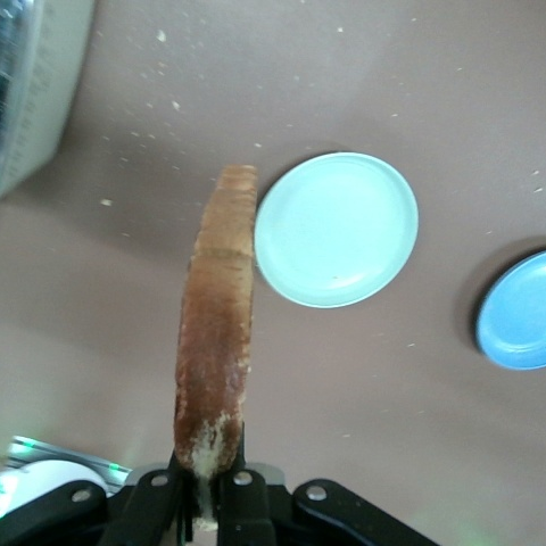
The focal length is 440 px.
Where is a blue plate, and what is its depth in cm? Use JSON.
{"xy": [538, 308], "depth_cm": 62.8}
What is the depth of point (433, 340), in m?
0.65
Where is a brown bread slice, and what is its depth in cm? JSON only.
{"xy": [215, 340], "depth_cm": 11.3}
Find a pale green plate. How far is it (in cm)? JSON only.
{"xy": [334, 230], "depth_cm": 54.7}
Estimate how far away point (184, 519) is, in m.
0.12
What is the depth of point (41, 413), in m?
0.64
